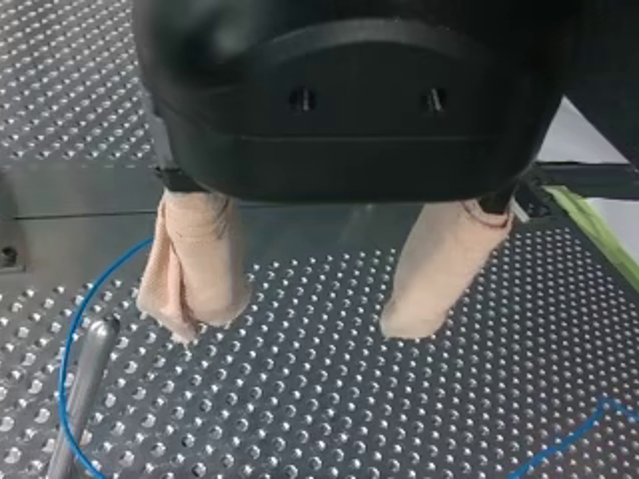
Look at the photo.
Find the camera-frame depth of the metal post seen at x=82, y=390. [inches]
10.3
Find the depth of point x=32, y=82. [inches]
21.7
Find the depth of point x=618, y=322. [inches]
27.3
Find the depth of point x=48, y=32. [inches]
24.0
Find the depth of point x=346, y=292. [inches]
21.2
